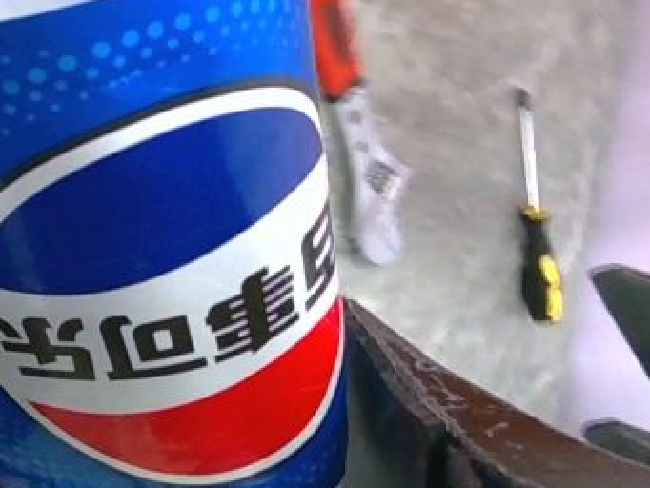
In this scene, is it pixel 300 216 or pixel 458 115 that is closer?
pixel 300 216

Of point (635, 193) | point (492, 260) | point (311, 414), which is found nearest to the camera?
point (311, 414)

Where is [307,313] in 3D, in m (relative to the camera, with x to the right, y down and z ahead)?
(-0.002, 0.008, 0.095)

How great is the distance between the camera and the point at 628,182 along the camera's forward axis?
904mm

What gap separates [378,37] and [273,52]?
46.9cm

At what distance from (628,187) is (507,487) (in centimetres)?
88.4

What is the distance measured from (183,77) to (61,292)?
25mm

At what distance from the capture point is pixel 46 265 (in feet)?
0.26

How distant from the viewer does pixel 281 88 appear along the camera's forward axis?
8.1 centimetres

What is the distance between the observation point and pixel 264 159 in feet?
0.27

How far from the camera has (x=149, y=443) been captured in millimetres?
93

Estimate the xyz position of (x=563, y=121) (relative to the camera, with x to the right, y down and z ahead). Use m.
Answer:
(0.205, -0.109, 0.769)

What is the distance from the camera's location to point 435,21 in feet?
1.91

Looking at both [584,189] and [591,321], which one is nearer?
[584,189]

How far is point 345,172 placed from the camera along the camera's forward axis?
521 mm

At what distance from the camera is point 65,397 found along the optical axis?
8.9 cm

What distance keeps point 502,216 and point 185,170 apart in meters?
0.65

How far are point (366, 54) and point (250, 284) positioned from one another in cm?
45.9

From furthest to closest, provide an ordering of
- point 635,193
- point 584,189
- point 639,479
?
point 635,193
point 584,189
point 639,479

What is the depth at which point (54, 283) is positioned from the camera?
0.260 ft

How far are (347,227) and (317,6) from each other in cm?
14.1

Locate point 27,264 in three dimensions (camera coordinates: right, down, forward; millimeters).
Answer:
(-30, 2, 78)

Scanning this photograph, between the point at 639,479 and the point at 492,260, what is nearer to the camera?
the point at 639,479
